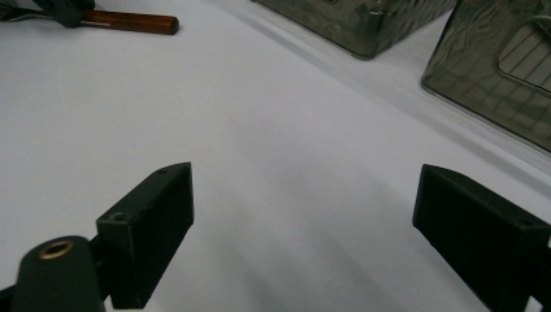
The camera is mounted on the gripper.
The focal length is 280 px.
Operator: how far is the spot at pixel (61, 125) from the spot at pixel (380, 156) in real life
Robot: 0.194 m
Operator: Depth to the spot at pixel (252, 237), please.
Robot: 0.129 m
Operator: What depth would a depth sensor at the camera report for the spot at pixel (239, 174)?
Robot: 0.150 m
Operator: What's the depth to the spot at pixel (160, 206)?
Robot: 0.072 m
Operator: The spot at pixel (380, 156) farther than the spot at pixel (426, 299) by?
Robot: 0.045 m
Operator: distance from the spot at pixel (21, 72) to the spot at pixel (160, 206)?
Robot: 0.224 m
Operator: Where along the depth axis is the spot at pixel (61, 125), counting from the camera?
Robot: 0.175 m
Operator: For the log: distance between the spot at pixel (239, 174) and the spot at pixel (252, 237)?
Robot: 0.035 m
